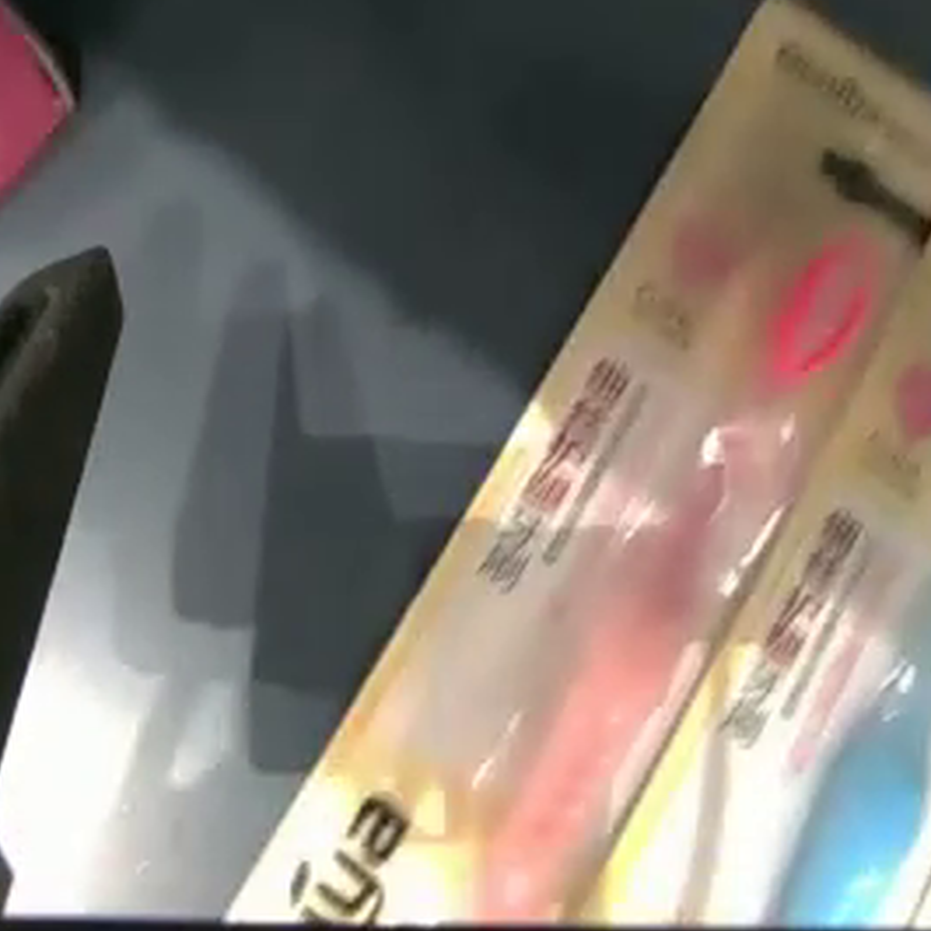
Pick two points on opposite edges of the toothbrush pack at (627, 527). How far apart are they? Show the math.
Real size ≈ 4.5 cm
Edges: (502, 454), (734, 590)
Apparent size = √((734 - 502)² + (590 - 454)²) = 269 px
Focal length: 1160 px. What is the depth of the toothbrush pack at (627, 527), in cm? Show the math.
Distance = focal length × real size / apparent size = 1160 × 4.5 / 269 = 19.4 cm
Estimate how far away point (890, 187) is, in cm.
21.4
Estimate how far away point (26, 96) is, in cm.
17.2
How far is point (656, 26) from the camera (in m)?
0.21
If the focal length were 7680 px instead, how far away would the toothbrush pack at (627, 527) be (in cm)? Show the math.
Distance = focal length × real size / apparent size = 7680 × 4.5 / 269 = 128.5 cm
